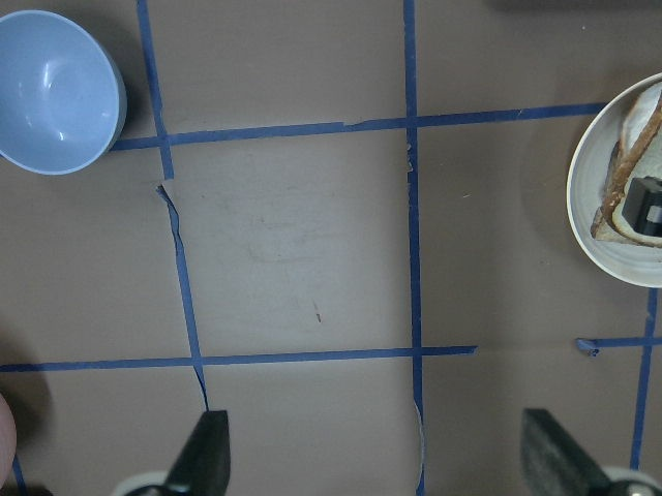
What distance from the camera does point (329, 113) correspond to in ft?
1.481

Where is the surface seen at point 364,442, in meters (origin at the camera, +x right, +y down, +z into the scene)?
(0.035, 0.218, 0.542)

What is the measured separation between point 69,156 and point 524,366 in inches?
19.63

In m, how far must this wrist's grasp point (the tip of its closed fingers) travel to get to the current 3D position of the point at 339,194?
0.330

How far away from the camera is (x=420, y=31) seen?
430 mm

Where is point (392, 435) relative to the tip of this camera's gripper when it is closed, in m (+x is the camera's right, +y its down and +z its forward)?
(0.054, 0.151, 0.378)

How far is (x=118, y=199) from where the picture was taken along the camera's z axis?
48.1 cm

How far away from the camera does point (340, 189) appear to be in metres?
0.470

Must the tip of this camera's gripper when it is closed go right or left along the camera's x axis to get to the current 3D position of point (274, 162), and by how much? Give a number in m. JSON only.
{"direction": "left", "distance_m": 0.070}

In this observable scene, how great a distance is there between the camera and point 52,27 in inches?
16.04

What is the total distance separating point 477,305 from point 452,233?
8.2 centimetres

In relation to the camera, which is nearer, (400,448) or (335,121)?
(335,121)

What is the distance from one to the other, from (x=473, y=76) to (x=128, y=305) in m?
0.414

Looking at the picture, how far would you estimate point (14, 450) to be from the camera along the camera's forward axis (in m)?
0.539

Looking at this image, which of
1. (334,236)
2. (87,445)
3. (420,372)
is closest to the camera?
(334,236)

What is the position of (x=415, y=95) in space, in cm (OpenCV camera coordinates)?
(7.5, -14.3, 44.4)

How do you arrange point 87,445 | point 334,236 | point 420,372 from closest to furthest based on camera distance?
point 334,236
point 420,372
point 87,445

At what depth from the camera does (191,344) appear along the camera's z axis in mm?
519

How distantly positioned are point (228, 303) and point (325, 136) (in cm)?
20.0

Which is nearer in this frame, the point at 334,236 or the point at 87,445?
the point at 334,236

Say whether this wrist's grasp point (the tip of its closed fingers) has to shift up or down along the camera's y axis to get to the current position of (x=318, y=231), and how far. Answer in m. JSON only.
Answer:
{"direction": "up", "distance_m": 0.076}

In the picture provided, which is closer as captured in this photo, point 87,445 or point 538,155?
point 538,155

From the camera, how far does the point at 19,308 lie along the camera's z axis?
20.31 inches

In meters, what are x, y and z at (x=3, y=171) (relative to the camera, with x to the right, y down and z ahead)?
(-0.330, -0.079, 0.477)

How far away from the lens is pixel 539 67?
0.434 m

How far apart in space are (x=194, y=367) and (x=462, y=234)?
0.320 meters

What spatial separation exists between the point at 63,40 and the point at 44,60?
31 mm
